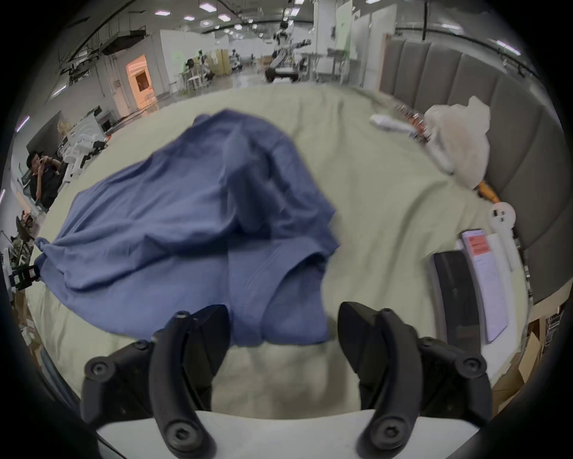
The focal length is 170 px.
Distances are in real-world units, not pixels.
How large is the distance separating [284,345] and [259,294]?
0.055 m

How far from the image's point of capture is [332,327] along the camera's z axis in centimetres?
14.8

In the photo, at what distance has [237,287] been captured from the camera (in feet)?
0.519

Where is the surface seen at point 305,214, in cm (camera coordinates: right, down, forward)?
(1.7, -1.4, 15.3)

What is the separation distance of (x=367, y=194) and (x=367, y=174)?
40mm

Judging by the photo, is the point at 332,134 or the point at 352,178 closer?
the point at 352,178

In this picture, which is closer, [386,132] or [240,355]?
[240,355]

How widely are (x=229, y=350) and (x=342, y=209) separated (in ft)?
0.554

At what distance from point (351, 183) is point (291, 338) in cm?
17.9

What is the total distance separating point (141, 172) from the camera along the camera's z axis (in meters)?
0.220

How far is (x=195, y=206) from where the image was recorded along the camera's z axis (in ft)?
0.743

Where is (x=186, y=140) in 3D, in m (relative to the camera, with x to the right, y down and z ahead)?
(-0.173, -0.154, 0.232)

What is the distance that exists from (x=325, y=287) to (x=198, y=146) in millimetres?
278

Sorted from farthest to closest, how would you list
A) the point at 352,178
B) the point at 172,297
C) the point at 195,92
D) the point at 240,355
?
1. the point at 195,92
2. the point at 352,178
3. the point at 172,297
4. the point at 240,355

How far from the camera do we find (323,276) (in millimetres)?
153

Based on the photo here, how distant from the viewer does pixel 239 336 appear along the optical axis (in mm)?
111

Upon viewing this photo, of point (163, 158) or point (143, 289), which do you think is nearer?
point (143, 289)

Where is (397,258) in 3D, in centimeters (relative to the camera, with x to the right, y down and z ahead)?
(10.7, 2.8, 14.1)

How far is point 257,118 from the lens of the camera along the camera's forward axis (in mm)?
320

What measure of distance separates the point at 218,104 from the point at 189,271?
54.5cm

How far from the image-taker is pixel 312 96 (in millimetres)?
435

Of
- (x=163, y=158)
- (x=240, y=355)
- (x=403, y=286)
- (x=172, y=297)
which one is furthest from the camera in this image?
(x=163, y=158)

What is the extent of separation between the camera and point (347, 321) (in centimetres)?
12.1
